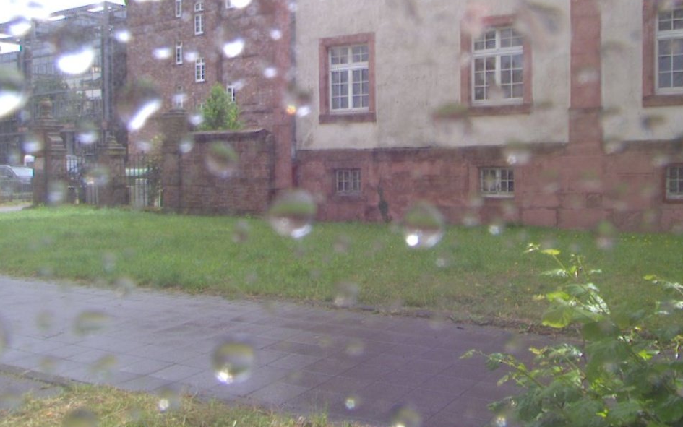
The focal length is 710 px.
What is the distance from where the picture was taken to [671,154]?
521 inches

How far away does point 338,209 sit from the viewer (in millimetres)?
17328

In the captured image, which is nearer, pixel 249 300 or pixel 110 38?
pixel 249 300

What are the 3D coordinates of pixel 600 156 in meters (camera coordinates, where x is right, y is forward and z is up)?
(5.11, 13.94, 1.09)

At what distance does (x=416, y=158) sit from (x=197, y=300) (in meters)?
9.39

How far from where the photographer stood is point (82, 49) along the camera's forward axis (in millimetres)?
69656

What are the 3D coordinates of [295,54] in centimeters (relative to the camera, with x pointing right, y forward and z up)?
(-116, 1773, 385)

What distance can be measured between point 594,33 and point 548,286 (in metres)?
8.40

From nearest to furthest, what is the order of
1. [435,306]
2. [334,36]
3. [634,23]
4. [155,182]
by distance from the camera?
[435,306] < [634,23] < [334,36] < [155,182]

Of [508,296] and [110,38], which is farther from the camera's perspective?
[110,38]

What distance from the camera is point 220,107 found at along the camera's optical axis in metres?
50.1

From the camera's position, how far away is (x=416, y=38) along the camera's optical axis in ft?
52.5

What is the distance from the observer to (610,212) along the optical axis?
547 inches

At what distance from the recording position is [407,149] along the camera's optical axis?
16.2m

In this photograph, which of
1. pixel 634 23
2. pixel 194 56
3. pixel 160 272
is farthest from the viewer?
pixel 194 56

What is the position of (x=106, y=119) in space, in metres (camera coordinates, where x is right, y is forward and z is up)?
(-22.66, 68.36, 8.75)

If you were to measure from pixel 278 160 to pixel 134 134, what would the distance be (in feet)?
169

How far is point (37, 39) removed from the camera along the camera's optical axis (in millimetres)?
74678

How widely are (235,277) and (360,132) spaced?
9.13 meters

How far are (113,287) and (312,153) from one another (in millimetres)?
9837

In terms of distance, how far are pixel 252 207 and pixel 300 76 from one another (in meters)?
3.48

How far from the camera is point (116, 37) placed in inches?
2699

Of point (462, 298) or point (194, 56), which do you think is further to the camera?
point (194, 56)
